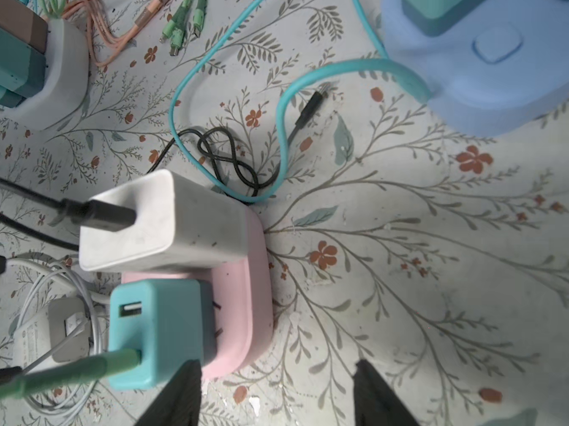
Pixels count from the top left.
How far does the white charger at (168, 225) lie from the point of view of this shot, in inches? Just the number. 4.2
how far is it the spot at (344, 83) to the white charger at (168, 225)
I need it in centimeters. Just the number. 14.1
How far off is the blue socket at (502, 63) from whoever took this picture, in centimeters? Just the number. 12.4
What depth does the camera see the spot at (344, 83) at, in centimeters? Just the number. 18.4
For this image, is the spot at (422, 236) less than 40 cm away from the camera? Yes.
